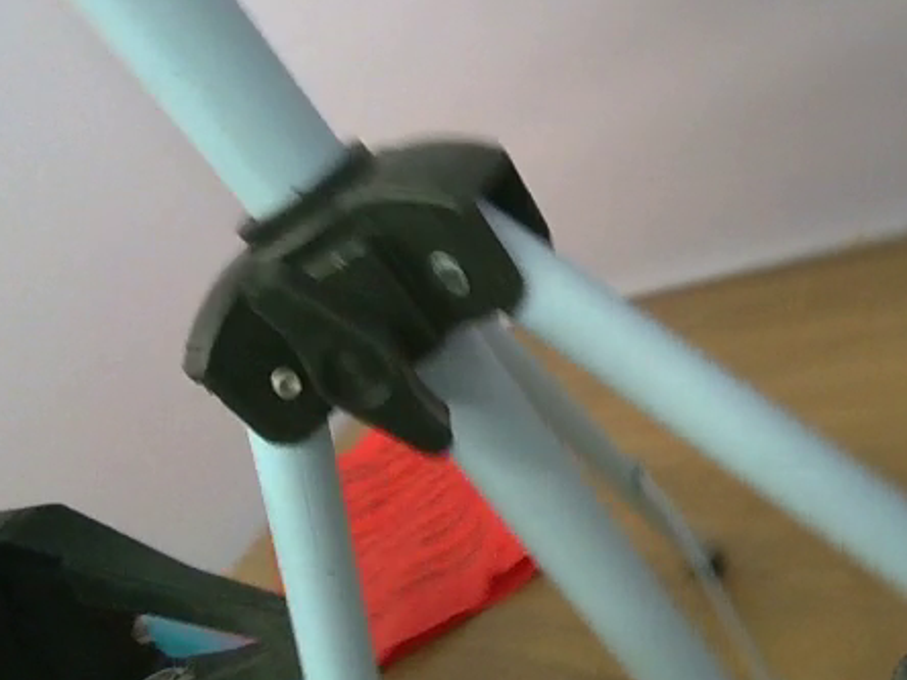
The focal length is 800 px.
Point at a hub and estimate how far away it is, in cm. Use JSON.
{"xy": [354, 286], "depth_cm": 12.2}
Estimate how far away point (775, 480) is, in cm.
13.4
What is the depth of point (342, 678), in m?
0.151
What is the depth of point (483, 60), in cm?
63.1
